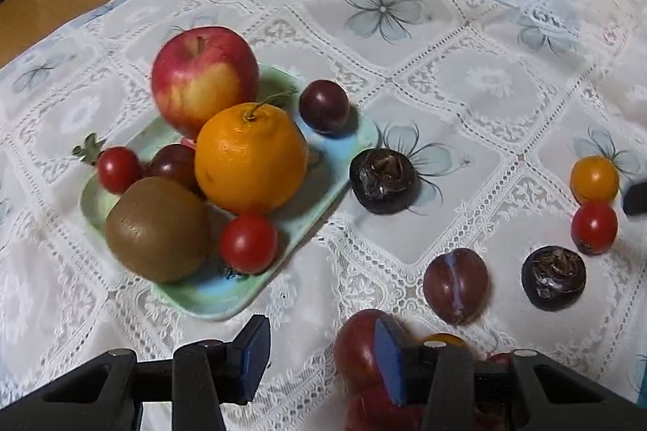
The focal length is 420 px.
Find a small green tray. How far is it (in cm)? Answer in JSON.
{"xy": [233, 294], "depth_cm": 23.4}
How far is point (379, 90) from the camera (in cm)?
32.3
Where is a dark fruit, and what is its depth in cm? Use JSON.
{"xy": [384, 181], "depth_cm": 25.5}
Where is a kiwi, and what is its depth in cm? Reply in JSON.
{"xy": [158, 229], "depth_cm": 21.0}
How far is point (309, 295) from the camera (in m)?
0.238
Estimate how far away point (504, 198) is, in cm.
26.7
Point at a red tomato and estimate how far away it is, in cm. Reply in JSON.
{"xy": [594, 226], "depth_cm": 23.3}
